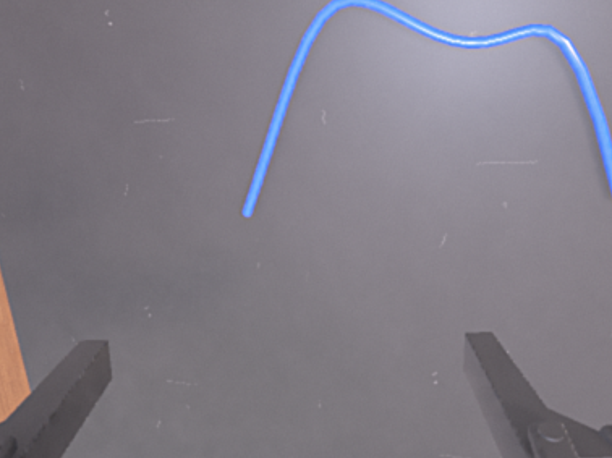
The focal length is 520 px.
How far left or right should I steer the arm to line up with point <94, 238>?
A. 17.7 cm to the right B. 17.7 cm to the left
B.
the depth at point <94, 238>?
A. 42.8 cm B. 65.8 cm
A.
